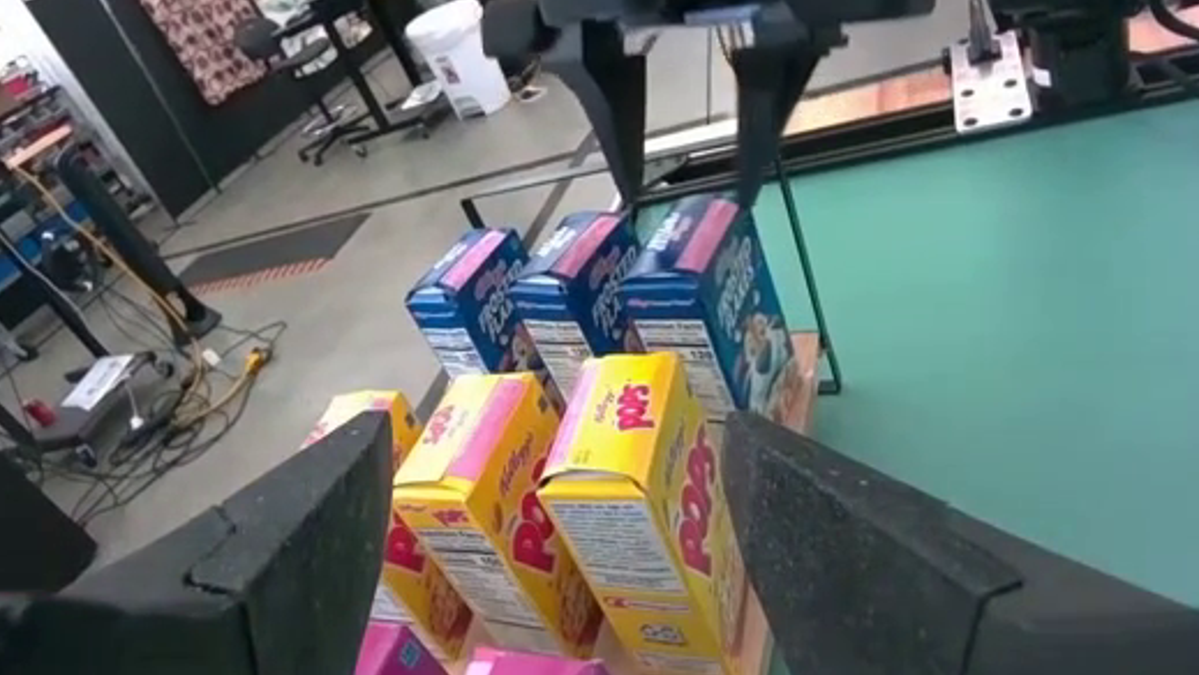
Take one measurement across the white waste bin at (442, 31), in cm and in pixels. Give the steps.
Real span ~ 65.1 cm
Opposite edges: (437, 8), (489, 111)
Span in the image = sqrt((489 - 437)**2 + (111 - 8)**2) = 115 px
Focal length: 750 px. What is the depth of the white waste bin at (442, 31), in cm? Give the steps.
Distance = focal length * real span / span in the image = 750 * 65.1 / 115 = 424.6 cm
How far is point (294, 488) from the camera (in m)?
0.079
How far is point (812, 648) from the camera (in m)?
0.082
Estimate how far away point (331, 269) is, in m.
3.478
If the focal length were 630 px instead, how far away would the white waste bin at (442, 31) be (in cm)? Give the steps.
Distance = focal length * real span / span in the image = 630 * 65.1 / 115 = 356.6 cm
